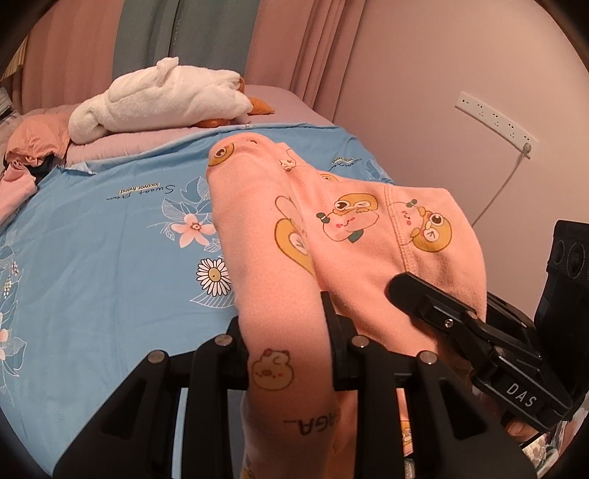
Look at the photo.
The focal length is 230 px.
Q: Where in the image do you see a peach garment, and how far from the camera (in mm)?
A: (331, 235), 133 millimeters
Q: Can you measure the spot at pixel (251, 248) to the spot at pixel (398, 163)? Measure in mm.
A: 1250 millimeters.
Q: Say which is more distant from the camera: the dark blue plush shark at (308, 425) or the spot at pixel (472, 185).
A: Dark blue plush shark not visible.
